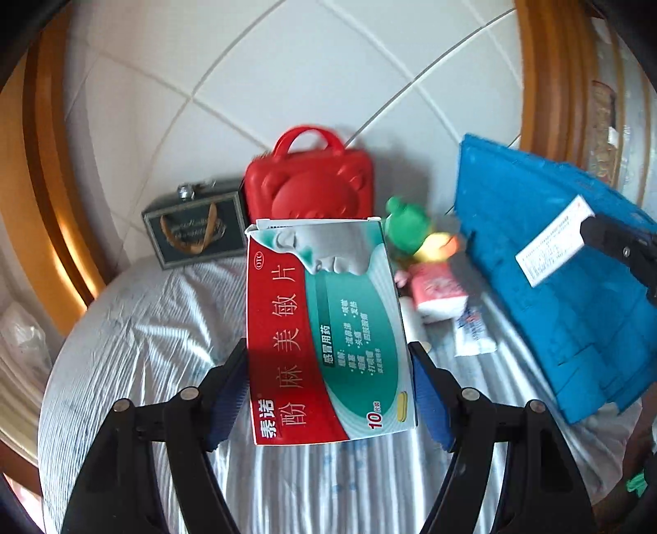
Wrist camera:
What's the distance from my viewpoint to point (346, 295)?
~10.9cm.

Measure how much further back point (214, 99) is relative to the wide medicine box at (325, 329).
~35.4cm.

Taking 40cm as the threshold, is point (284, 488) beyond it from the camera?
No.

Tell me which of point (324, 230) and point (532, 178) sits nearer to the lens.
Point (324, 230).

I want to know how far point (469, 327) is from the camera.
~36.6cm.

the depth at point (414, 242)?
~48.6cm.

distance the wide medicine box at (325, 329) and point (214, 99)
~63.8cm.

